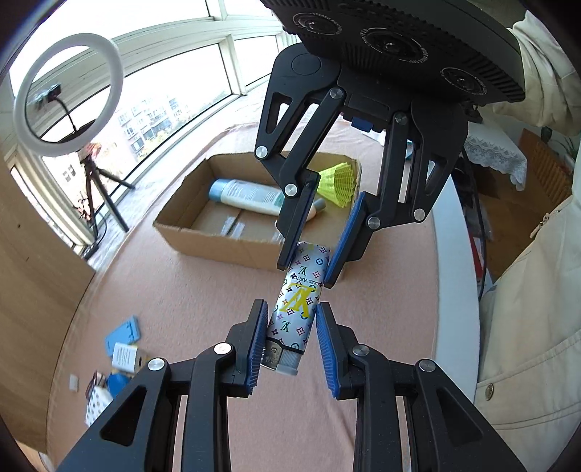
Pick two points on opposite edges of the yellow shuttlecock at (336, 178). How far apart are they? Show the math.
Physical span ~ 5.6 cm
Edge pixels: (335, 204), (338, 163)
Span in the image = sqrt((338 - 335)**2 + (204 - 163)**2) = 41 px
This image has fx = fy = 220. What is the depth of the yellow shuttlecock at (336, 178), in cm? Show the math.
Depth = focal length * physical span / span in the image = 220 * 5.6 / 41 = 30.0 cm
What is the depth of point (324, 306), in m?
0.115
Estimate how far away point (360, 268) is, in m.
0.256
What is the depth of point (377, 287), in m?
0.238
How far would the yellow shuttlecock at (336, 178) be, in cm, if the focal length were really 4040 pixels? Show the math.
Depth = focal length * physical span / span in the image = 4040 * 5.6 / 41 = 551.8 cm
